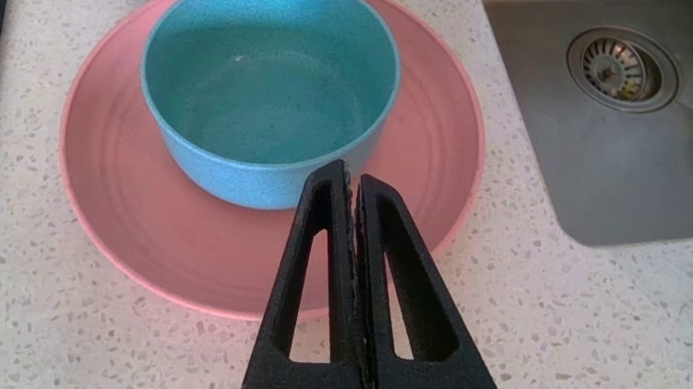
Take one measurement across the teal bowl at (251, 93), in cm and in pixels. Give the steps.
Actual span ≈ 11.4 cm
Edges: (164, 139), (385, 24)
Apparent span = √((385 − 164)² + (139 − 24)²) = 249 px
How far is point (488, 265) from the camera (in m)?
0.288
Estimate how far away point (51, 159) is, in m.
0.312
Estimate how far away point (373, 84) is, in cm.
28.3
